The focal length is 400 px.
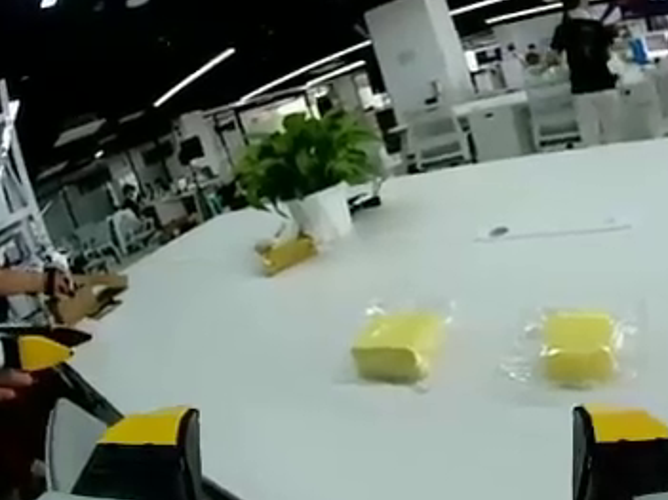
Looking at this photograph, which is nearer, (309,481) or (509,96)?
(309,481)

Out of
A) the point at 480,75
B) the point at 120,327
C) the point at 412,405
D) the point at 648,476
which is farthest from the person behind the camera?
the point at 480,75

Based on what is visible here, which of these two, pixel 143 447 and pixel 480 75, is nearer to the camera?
pixel 143 447

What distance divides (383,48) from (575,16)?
3.753m

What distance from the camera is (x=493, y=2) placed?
5.163m

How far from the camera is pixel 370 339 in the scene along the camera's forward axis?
0.468 meters

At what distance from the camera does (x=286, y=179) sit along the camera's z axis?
946mm

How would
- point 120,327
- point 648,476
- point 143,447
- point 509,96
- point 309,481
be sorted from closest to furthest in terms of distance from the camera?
point 648,476 < point 143,447 < point 309,481 < point 120,327 < point 509,96

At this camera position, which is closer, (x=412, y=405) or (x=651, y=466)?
(x=651, y=466)

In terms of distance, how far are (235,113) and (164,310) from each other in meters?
5.476

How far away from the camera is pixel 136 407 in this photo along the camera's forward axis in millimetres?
567

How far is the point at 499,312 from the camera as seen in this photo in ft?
1.588

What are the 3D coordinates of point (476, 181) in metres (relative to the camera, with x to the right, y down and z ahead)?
(0.403, -0.195, 1.079)

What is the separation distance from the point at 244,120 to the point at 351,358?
584.1 cm

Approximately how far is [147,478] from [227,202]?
579.2cm

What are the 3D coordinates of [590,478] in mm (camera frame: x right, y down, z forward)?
(57, 54, 67)

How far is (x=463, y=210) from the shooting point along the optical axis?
2.945 ft

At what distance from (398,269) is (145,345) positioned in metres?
0.569

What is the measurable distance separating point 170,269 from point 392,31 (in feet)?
17.558

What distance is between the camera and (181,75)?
5.204 m

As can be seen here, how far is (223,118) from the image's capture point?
594.6 centimetres

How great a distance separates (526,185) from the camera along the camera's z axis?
2.972ft

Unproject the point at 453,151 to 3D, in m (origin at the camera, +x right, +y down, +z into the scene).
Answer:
(1.069, -0.896, 3.433)
